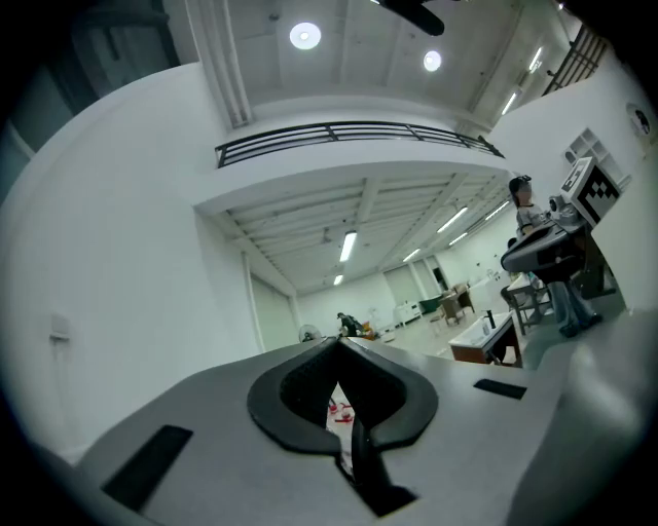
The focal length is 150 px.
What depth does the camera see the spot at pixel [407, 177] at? 7.0 ft
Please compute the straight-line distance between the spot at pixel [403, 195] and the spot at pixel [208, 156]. 10.3 ft
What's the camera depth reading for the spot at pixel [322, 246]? 11.2 ft
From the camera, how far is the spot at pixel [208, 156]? 4.9 ft
